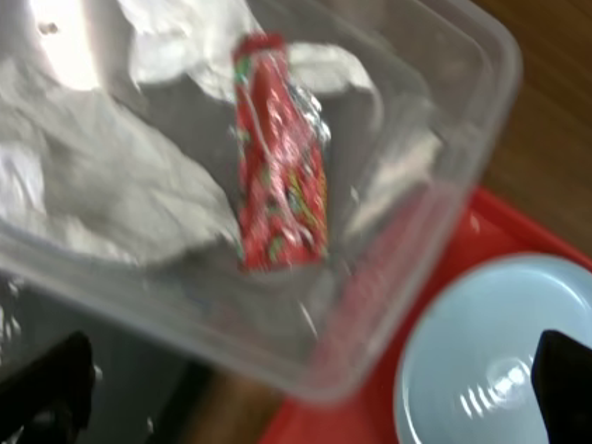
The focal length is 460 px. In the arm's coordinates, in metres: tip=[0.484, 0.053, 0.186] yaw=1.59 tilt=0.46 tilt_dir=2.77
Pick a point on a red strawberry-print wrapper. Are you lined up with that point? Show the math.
Red strawberry-print wrapper: pixel (282, 129)
Spot straight below the gripper: (257, 239)
Offset right in the picture ~ 0.013 m
Offset up in the picture ~ 0.065 m
Picture right, in the arm's axes = (cos(yaw), sin(yaw)) = (cos(1.59), sin(1.59)) = (-0.019, 1.000)
Picture up, in the arm's axes = (-sin(yaw), cos(yaw)) = (-1.000, -0.019)
Move = offset right * picture right + offset up * picture up = 0.013 * (-0.019, 1.000) + 0.065 * (-1.000, -0.019) = (-0.065, 0.012) m
Target = tip + move = (0.484, 0.053) + (-0.065, 0.012) = (0.419, 0.065) m
Distance to move = sqrt((-0.065)**2 + 0.012**2) = 0.066 m
Lined up (within 0.02 m)? 0.066 >= 0.02, so no
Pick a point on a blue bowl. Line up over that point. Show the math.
Blue bowl: pixel (463, 394)
Spot straight below the gripper: (257, 239)
Offset right in the picture ~ 0.144 m
Offset up in the picture ~ -0.113 m
Picture right, in the arm's axes = (cos(yaw), sin(yaw)) = (cos(1.59), sin(1.59)) = (-0.019, 1.000)
Picture up, in the arm's axes = (-sin(yaw), cos(yaw)) = (-1.000, -0.019)
Move = offset right * picture right + offset up * picture up = 0.144 * (-0.019, 1.000) + (-0.113) * (-1.000, -0.019) = (0.110, 0.146) m
Target = tip + move = (0.484, 0.053) + (0.110, 0.146) = (0.594, 0.199) m
Distance to move = sqrt(0.110**2 + 0.146**2) = 0.183 m
Lined up before moving (within 0.02 m)? 0.183 >= 0.02, so no
